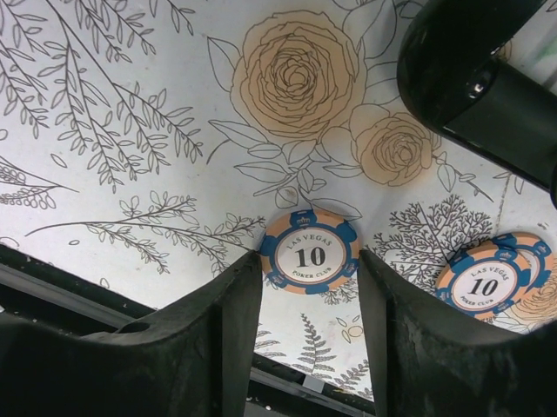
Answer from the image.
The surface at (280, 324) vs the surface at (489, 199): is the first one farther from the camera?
yep
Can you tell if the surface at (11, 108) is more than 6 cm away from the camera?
yep
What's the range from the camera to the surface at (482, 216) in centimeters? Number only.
14.0
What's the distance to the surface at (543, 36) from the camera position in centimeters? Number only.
10.7
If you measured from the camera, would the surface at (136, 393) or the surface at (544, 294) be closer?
surface at (136, 393)
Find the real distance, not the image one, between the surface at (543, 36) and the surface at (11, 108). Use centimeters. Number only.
16.4
